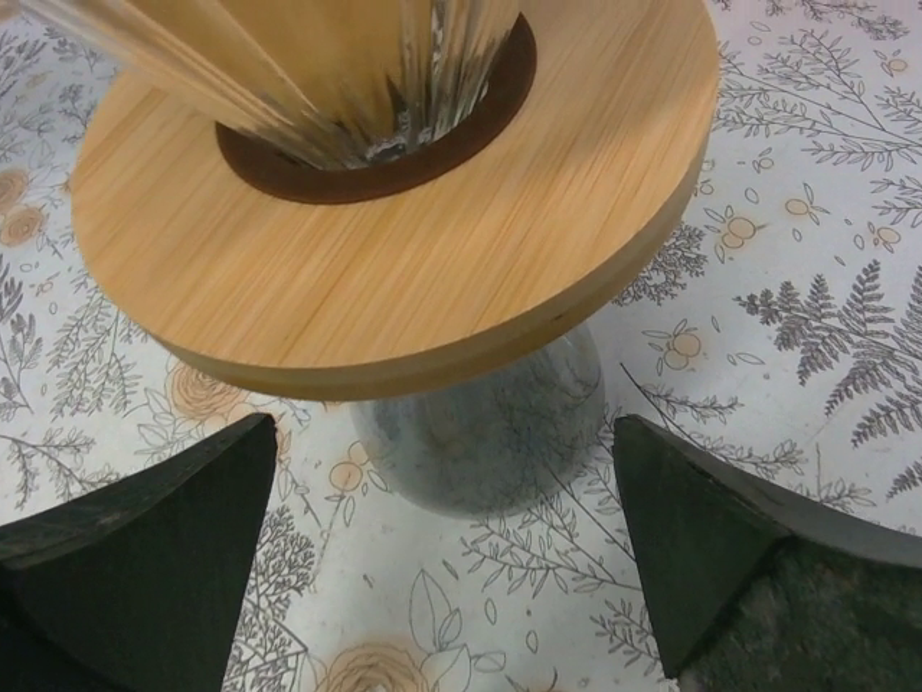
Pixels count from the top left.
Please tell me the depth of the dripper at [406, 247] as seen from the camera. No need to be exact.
Depth: 9 cm.
